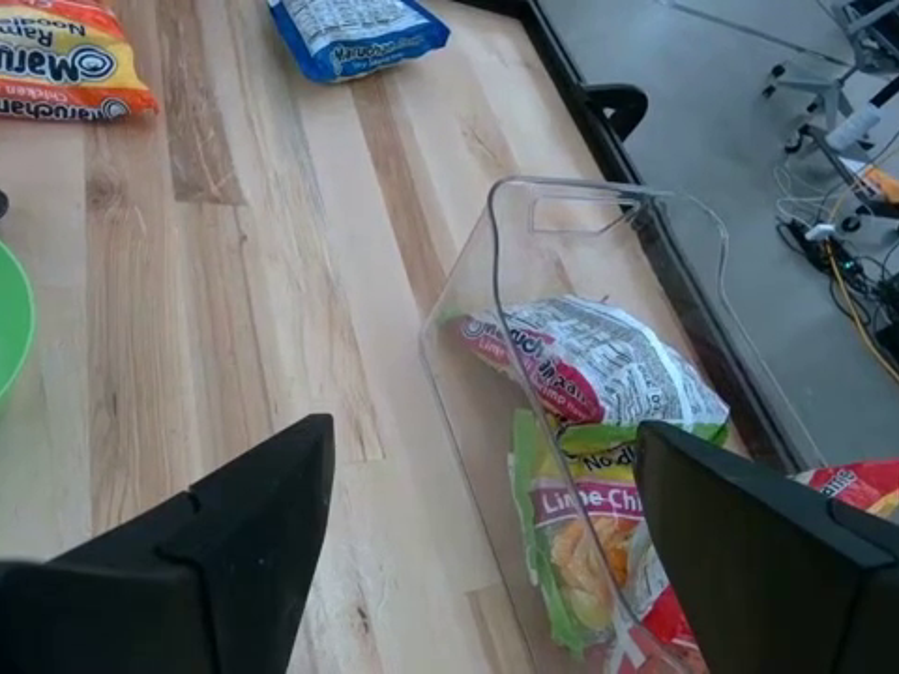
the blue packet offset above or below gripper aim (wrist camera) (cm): 10.7 up
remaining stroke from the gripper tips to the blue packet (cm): 37.7
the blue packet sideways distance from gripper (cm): 6.8 left
